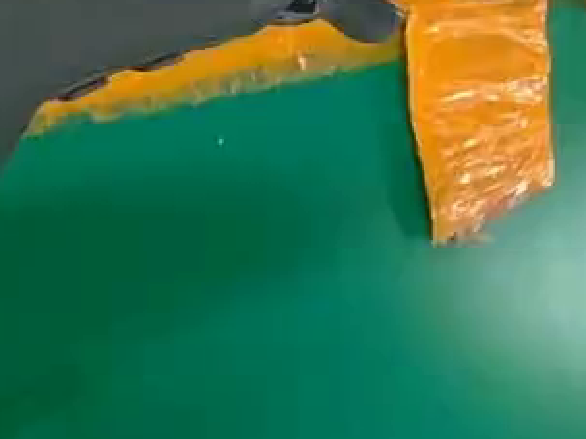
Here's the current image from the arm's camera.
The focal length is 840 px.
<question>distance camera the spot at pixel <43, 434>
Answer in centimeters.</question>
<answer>29.1 centimeters</answer>
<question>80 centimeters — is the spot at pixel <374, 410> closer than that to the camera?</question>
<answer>yes</answer>
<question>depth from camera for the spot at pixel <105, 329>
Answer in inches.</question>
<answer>12.0 inches</answer>
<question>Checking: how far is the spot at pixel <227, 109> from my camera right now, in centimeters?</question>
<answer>33.5 centimeters</answer>
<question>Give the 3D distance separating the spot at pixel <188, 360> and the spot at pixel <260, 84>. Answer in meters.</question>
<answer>0.110 meters</answer>
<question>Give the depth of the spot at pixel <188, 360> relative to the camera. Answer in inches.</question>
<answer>12.9 inches</answer>
